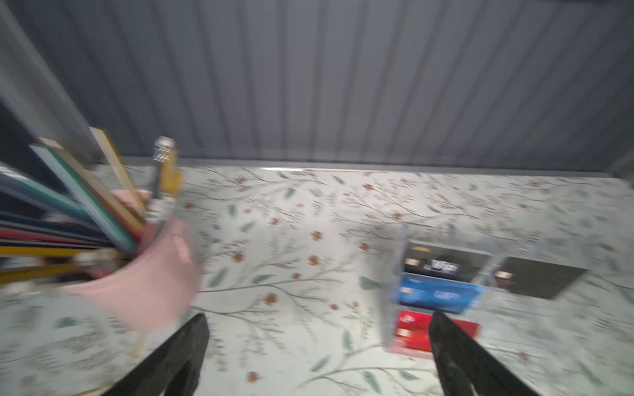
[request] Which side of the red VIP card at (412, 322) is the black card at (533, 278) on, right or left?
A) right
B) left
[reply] A)
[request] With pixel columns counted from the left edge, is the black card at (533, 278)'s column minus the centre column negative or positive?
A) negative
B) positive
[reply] B)
